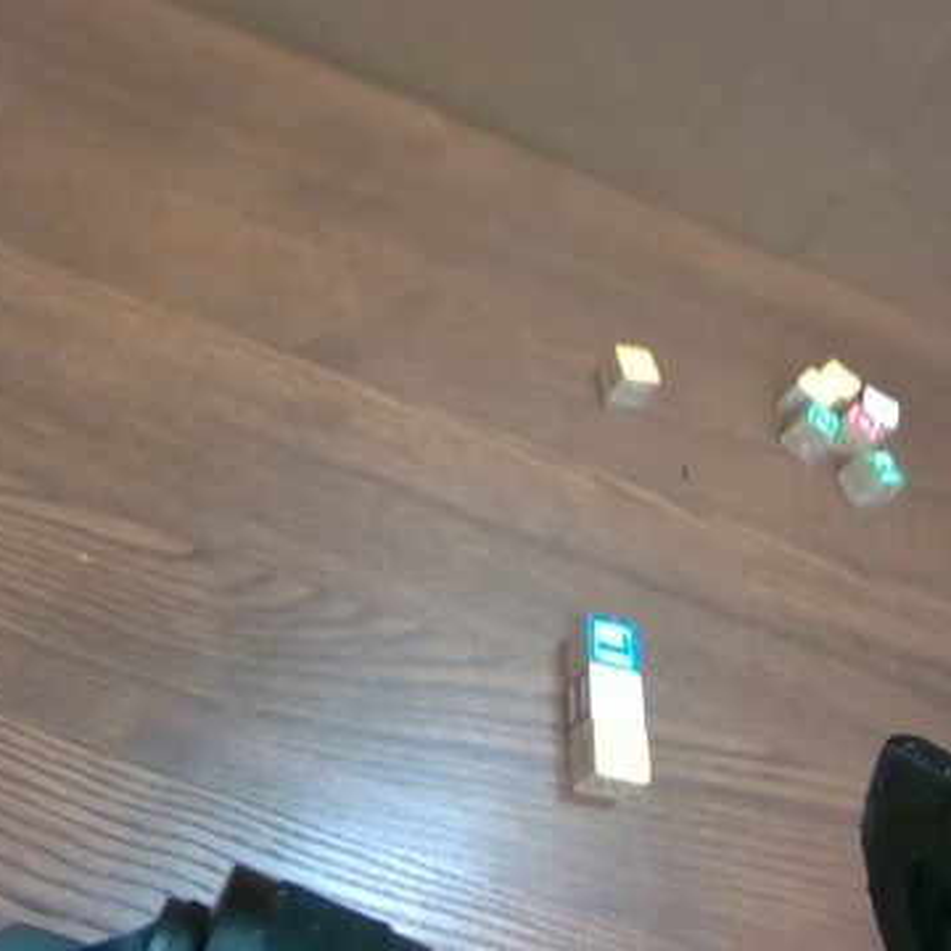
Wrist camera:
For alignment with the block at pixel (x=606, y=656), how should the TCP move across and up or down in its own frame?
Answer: 11.0 centimeters right, 22.8 centimeters down
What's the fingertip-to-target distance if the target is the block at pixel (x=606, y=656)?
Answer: 40.5 centimeters
